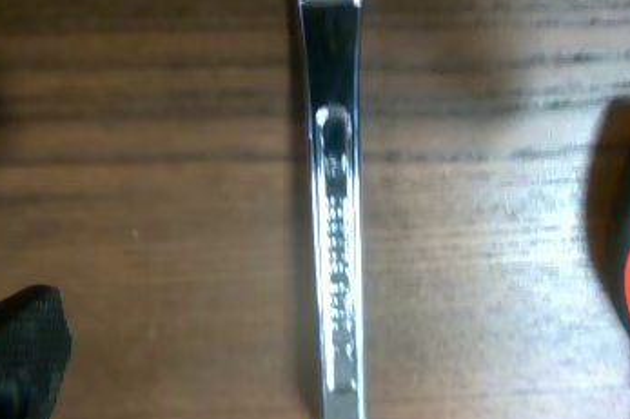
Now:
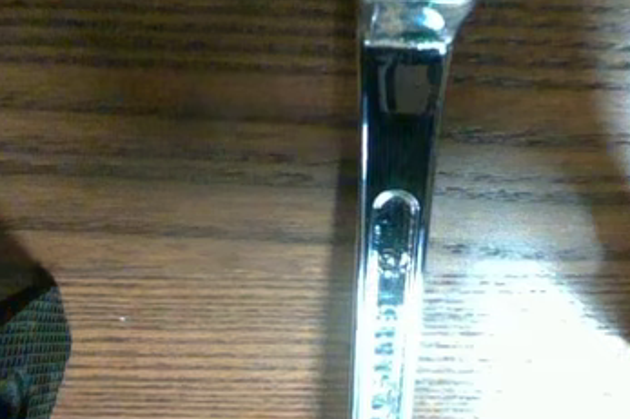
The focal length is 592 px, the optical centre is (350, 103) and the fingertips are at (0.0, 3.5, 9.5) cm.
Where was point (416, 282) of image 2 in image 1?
[356, 189]
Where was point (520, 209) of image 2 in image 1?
[432, 122]
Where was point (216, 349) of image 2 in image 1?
[211, 255]
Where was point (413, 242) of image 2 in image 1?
[349, 157]
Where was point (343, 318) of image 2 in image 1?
[306, 221]
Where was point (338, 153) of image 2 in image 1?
[290, 85]
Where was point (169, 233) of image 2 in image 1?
[168, 160]
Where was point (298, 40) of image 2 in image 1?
[255, 1]
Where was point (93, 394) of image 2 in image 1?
[118, 303]
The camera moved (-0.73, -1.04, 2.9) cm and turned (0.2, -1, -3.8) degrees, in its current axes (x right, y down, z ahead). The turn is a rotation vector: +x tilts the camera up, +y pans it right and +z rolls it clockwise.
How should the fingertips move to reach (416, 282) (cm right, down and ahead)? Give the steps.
Same point in image 1: (356, 189)
Lens distortion: small
Corrected for the turn = (356, 189) rotated by (-0.2, 1, 3.8) degrees = (361, 192)
Parallax in y = 192 - 282 = -90 px
Pixels from centre = 192 - 103 = 89 px
Depth = (focal length * move down - pixels from centre * move ahead) / parallax = (592 * (-1.04) - 89 * 2.9) / (-90) = (-615.68 - 258.1) / (-90) = -873.78 / (-90) = 9.7 cm
Right of the camera = (x - centre x) * depth / focal length = (416 - 350) * 9.7 / 592 = 1.1 cm
Down from the camera = (y - centre y) * depth / focal length = (282 - 103) * 9.7 / 592 = 2.9 cm
From the fingertips = (right, down, depth) - fingertips = (1.1, 2.9, 9.7) - (0.0, 3.5, 9.5) = (1.1, -0.6, 0.2) cm
Between the fingers? yes
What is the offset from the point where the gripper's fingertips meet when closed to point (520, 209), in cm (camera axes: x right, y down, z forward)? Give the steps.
Same point in image 1: (432, 122)
Lens distortion: small
Corrected for the turn = (432, 122) rotated by (-0.2, 1, 3.8) degrees = (441, 130)
Parallax in x = 441 - 520 = -79 px
Pixels from centre = 441 - 350 = 91 px
Depth = (focal length * move right - pixels from centre * move ahead) / parallax = (592 * (-0.73) - 91 * 2.9) / (-79) = (-432.16 - 263.9) / (-79) = -696.06 / (-79) = 8.8 cm
Right of the camera = (x - centre x) * depth / focal length = (520 - 350) * 8.8 / 592 = 2.5 cm
Down from the camera = (y - centre y) * depth / focal length = (209 - 103) * 8.8 / 592 = 1.6 cm
From the fingertips = (right, down, depth) - fingertips = (2.5, 1.6, 8.8) - (0.0, 3.5, 9.5) = (2.5, -1.9, -0.7) cm
Between the fingers? no
